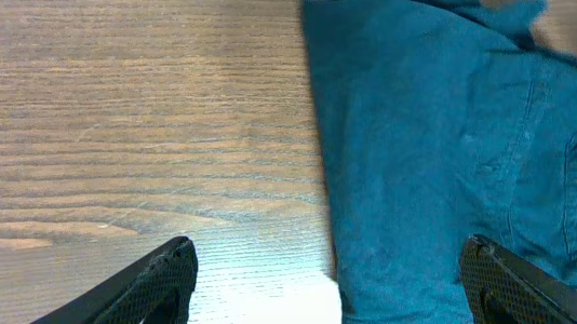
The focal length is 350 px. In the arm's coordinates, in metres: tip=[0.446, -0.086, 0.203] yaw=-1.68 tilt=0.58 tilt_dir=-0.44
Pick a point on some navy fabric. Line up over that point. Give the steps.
Navy fabric: pixel (460, 111)
Going straight down, the gripper lands at: (278, 190)
Error right in the image ≈ 0.169 m
Error up in the image ≈ 0.073 m
Image right, in the arm's axes = (cos(yaw), sin(yaw)) = (cos(-1.68), sin(-1.68)) = (-0.109, -0.994)
Image up, in the arm's axes = (-sin(yaw), cos(yaw)) = (0.994, -0.109)
Move = error right * image right + error up * image up = 0.169 * (-0.109, -0.994) + 0.073 * (0.994, -0.109) = (0.054, -0.176) m
Target = tip + move = (0.446, -0.086) + (0.054, -0.176) = (0.500, -0.262) m
Length of the move = sqrt(0.054^2 + (-0.176)^2) = 0.184 m
Lined up already (within 0.02 m)? 0.184 >= 0.02, so no
